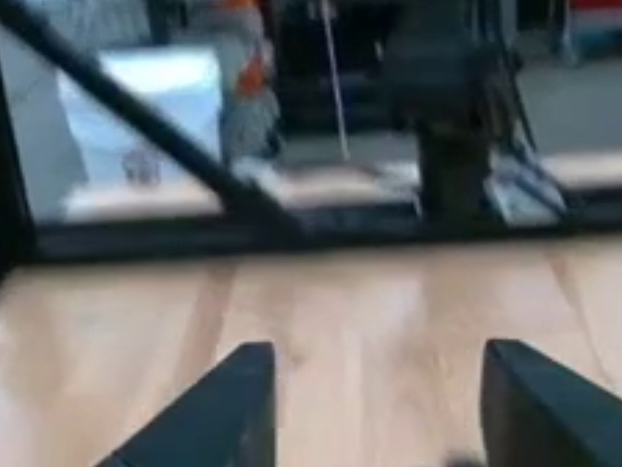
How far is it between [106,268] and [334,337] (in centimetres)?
22.1

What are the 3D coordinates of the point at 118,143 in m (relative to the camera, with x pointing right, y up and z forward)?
(-0.504, 0.235, 2.325)

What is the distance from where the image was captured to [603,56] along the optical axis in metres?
4.143

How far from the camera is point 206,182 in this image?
0.685 metres

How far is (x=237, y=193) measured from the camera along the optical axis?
2.266ft

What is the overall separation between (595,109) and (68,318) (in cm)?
314.3

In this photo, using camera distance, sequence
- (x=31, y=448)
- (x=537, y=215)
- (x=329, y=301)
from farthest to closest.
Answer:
1. (x=537, y=215)
2. (x=329, y=301)
3. (x=31, y=448)

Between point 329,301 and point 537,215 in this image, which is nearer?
point 329,301

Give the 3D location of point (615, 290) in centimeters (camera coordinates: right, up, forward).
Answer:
(20.4, -3.8, 60.9)

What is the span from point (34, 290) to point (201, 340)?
168mm

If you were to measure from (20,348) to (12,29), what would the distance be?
227mm

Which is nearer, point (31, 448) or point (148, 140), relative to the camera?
point (31, 448)

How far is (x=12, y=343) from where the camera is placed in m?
0.607

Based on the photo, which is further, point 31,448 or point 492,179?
point 492,179

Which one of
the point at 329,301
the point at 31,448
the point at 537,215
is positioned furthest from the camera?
the point at 537,215

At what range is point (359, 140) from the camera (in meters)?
3.362

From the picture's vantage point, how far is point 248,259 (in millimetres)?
702

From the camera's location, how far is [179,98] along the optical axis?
88.51 inches

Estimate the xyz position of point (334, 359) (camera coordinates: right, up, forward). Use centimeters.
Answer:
(1.4, -7.8, 55.7)

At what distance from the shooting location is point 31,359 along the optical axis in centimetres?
58.6

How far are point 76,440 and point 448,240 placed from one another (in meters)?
0.321

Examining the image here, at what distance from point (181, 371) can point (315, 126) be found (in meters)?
2.942

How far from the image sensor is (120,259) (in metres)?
0.706
